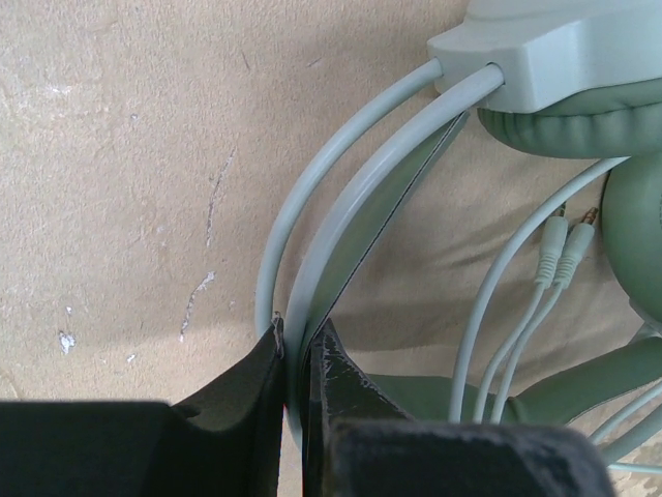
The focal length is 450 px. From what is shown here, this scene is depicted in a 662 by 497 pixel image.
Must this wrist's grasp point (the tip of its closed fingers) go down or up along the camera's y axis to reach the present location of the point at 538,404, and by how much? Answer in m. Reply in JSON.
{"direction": "down", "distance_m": 0.047}

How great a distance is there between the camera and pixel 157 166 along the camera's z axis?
0.492 ft

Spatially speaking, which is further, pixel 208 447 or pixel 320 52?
pixel 320 52

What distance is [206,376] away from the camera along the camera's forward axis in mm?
177

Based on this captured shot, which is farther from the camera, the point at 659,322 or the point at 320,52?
the point at 659,322

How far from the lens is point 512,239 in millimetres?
187

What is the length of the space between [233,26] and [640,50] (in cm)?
11.4

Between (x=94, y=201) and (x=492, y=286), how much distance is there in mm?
156

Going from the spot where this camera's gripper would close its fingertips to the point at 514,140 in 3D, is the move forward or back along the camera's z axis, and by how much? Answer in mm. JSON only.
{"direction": "back", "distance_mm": 24}

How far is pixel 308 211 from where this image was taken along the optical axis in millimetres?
167

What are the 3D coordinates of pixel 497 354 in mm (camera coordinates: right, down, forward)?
(76, 49, 203)

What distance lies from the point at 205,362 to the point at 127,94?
101 mm

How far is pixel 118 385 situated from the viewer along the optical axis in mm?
169

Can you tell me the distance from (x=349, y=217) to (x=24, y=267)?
0.376 ft

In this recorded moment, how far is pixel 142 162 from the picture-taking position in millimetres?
149

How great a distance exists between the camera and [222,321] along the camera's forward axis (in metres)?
0.172

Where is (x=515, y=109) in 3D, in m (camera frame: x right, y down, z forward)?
(0.045, -0.034, 0.108)

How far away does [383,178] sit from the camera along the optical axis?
11.2cm

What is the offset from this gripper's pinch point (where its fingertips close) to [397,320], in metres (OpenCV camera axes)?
(0.037, 0.005, 0.044)

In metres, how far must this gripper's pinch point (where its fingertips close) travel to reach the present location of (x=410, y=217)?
0.064

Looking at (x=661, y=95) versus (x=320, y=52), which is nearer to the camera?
(x=661, y=95)

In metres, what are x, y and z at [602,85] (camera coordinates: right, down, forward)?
(0.062, -0.037, 0.101)

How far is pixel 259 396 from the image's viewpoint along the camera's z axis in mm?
85

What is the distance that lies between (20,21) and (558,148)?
157mm

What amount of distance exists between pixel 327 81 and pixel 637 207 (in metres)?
0.139

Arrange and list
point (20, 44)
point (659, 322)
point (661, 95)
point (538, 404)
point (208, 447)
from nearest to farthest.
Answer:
point (208, 447), point (661, 95), point (20, 44), point (659, 322), point (538, 404)

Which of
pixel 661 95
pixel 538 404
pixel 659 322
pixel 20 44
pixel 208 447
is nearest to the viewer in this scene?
pixel 208 447
